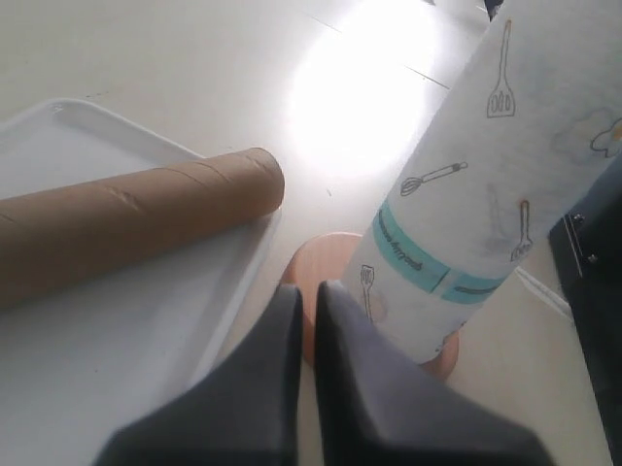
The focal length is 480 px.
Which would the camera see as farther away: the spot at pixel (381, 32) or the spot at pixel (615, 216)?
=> The spot at pixel (381, 32)
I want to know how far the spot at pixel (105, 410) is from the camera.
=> 22.0cm
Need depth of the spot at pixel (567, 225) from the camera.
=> 51.4cm
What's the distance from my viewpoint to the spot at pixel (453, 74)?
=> 81.6cm
